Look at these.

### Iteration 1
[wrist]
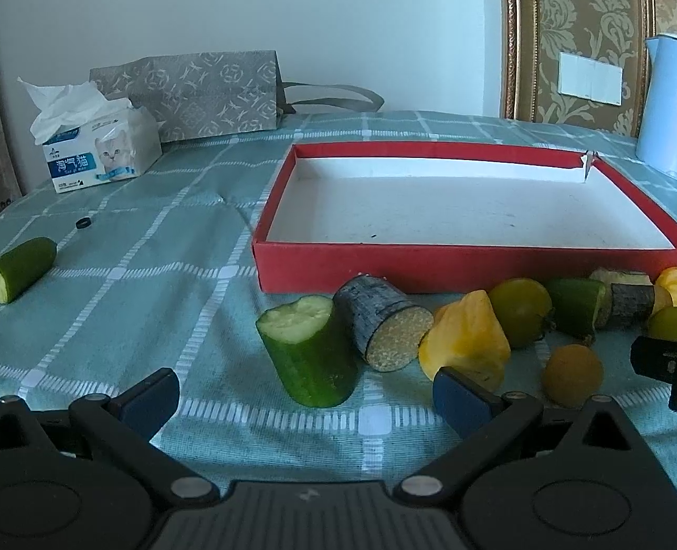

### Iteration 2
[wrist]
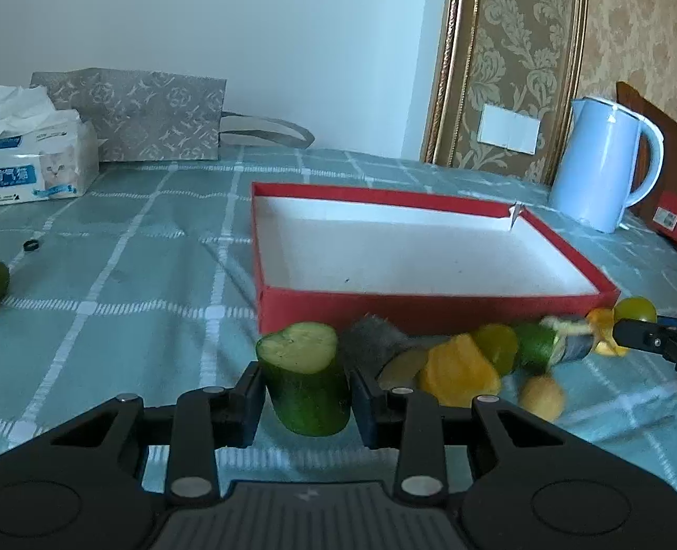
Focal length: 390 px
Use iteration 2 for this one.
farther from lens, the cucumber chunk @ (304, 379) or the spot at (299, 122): the spot at (299, 122)

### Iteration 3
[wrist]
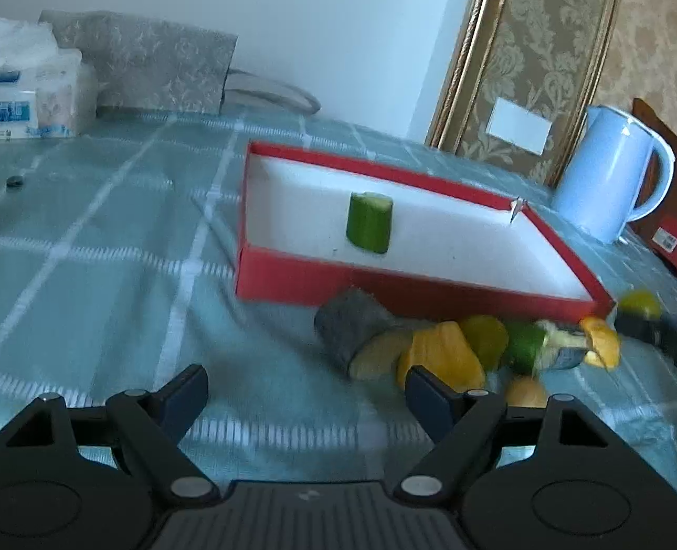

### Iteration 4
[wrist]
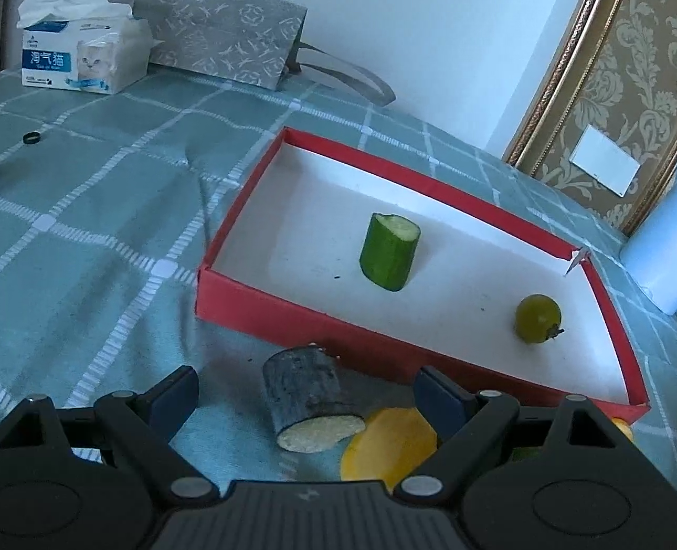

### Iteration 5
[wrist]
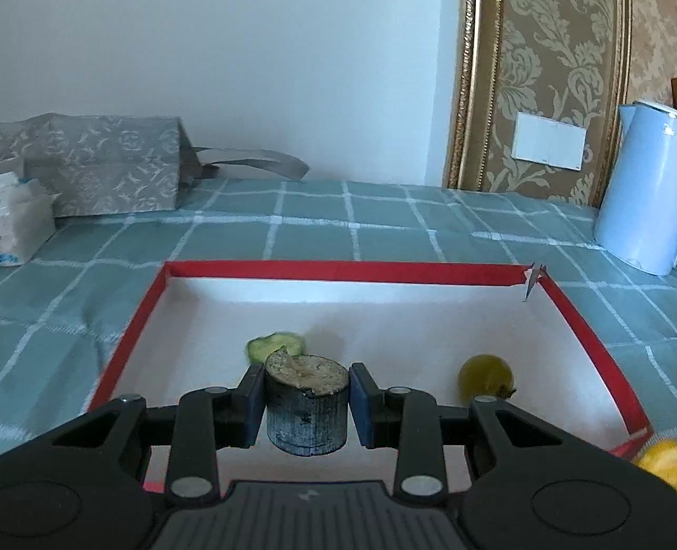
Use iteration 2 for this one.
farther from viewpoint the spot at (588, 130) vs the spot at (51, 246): the spot at (588, 130)
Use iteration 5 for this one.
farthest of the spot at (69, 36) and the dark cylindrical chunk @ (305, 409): the spot at (69, 36)
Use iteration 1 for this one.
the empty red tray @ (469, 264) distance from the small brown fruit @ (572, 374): 3 inches
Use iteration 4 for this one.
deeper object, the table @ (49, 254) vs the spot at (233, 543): the table @ (49, 254)
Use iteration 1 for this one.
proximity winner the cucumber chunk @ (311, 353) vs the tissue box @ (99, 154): the cucumber chunk
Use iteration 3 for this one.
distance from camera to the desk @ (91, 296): 7 inches
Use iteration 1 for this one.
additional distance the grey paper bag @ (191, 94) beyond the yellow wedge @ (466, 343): 13 inches
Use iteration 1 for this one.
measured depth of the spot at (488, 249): 8 inches
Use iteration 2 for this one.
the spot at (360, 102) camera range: 32 inches
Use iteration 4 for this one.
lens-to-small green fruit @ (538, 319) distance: 10 inches
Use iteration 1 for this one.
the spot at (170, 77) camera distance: 18 inches
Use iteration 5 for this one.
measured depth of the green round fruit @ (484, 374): 8 inches
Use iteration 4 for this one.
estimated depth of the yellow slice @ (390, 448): 6 inches
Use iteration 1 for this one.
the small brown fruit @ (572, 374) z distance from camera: 6 inches
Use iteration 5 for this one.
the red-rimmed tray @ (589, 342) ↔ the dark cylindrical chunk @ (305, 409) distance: 9 inches
